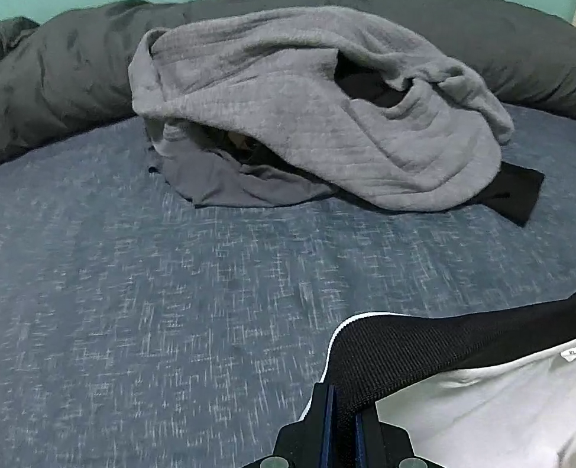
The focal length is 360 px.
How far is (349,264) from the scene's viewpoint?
1.125 feet

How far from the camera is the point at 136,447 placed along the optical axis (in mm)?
218

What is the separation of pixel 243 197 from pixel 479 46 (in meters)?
0.535

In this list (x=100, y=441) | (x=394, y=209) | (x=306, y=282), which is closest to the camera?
(x=100, y=441)

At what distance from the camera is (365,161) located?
38.9 cm

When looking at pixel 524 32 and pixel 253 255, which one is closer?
pixel 253 255

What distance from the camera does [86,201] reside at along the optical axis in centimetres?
40.6

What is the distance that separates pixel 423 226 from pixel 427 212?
0.028m

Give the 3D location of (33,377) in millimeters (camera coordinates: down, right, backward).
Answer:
(112, -235, -251)

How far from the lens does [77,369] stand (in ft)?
0.850

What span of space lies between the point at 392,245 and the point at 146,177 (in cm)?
30.2

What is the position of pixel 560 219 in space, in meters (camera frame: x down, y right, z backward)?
(-0.037, 0.373, -0.406)

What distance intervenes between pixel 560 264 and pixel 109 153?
2.006ft

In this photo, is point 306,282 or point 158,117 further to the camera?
point 158,117

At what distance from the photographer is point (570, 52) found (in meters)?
0.552

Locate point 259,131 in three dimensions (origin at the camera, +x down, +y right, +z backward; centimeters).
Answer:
(-11.1, -3.3, -38.6)

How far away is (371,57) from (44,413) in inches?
21.45

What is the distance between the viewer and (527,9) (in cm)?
68.5

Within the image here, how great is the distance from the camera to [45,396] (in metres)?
0.240

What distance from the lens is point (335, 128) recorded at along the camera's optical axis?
1.309ft

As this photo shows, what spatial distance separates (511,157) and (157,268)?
53.2 centimetres

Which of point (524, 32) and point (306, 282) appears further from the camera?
point (524, 32)

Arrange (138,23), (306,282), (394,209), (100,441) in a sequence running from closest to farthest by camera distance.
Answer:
(100,441) < (306,282) < (394,209) < (138,23)
